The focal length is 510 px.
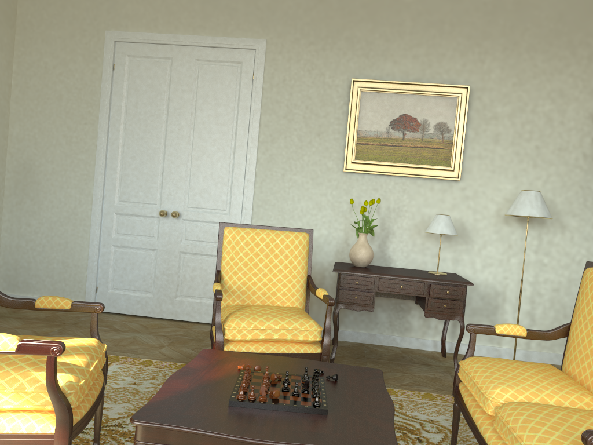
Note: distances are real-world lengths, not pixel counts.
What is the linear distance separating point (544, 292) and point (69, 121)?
16.0 ft

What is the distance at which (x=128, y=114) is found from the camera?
5.12m

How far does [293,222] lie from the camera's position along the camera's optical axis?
4965 mm

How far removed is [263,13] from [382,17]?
114 cm

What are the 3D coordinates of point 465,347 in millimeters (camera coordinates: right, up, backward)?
(1585, -1173, -4806)

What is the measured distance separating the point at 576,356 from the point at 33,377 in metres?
2.36

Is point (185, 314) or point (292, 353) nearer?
point (292, 353)

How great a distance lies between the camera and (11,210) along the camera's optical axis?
5251 millimetres

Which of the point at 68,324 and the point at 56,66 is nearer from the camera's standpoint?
the point at 68,324

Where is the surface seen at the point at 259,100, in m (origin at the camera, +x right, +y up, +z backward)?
(-0.36, 1.18, -4.95)

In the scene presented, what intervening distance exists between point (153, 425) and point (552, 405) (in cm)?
146

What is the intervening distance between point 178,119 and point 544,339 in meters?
3.80

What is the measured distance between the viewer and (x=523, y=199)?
14.3 feet

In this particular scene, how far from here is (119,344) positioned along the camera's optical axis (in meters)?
4.18

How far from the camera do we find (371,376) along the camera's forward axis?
2.34m

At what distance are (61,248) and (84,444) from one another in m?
3.15

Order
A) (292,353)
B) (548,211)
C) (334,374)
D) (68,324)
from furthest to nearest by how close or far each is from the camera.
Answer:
(68,324) → (548,211) → (292,353) → (334,374)

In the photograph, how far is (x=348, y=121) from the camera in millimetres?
4841

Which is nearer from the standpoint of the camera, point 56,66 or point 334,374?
point 334,374

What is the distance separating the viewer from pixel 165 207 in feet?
16.7

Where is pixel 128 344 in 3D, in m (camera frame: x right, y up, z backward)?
(-1.38, -1.00, -4.20)

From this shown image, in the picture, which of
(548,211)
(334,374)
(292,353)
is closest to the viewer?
(334,374)

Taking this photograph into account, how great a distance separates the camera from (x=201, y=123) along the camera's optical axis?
5.05 metres
